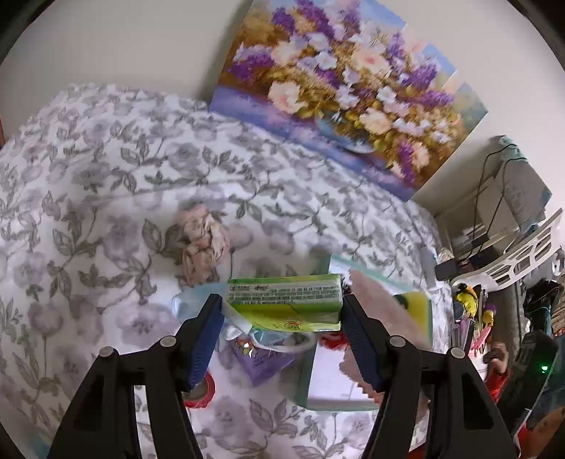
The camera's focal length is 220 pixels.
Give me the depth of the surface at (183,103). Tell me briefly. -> The surface at (183,103) sits 0.418 m from the camera.
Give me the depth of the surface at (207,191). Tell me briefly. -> The surface at (207,191) sits 0.318 m from the camera.
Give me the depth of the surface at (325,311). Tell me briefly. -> The surface at (325,311) sits 0.098 m from the camera.
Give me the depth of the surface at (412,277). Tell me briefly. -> The surface at (412,277) sits 0.453 m from the camera.
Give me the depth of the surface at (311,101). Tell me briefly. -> The surface at (311,101) sits 0.418 m from the camera.
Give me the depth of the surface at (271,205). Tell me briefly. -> The surface at (271,205) sits 0.374 m from the camera.
